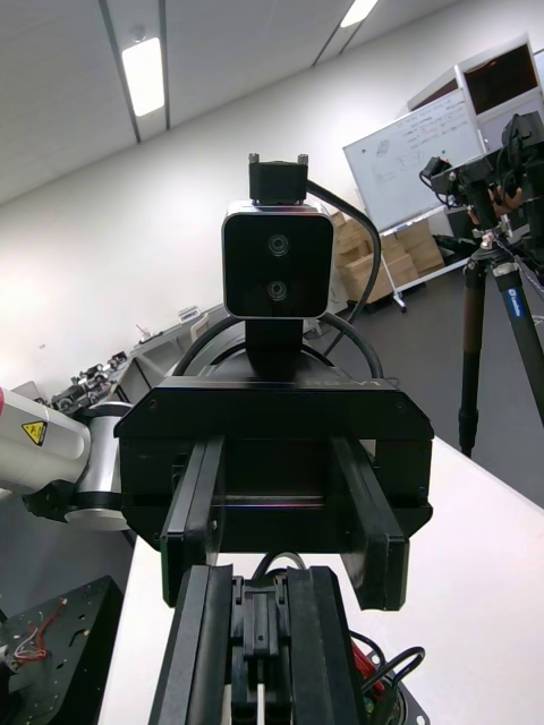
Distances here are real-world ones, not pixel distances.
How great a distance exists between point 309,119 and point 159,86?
1773 mm

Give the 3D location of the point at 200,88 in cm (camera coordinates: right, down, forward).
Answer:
(-63.7, -267.0, 428.4)

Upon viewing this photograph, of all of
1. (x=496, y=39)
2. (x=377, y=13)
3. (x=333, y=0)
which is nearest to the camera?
(x=333, y=0)

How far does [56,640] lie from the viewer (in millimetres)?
1772

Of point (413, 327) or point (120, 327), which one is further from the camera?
point (120, 327)

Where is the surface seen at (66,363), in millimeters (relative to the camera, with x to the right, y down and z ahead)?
(-2192, -8, 4881)

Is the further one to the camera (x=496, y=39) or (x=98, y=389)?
(x=496, y=39)

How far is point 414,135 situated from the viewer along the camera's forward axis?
4139mm

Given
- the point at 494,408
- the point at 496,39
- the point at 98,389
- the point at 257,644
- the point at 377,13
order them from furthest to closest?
the point at 496,39
the point at 377,13
the point at 98,389
the point at 494,408
the point at 257,644

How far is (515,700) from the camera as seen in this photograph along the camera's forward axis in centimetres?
44.8

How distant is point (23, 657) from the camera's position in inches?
68.72

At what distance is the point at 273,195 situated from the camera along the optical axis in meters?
0.17

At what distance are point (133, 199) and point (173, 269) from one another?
845mm

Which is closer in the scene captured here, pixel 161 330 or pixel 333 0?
pixel 333 0

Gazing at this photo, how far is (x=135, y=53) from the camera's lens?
3344mm

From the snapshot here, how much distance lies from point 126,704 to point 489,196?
3.562ft

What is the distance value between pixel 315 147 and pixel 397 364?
2.94 metres

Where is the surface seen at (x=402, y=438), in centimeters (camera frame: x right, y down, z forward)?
(4.9, 2.7, 15.9)

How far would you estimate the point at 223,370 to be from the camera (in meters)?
0.18

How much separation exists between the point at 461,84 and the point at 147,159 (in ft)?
10.53

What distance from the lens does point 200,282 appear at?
496.6cm

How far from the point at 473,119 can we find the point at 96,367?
4.39 meters

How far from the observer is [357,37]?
15.591 ft
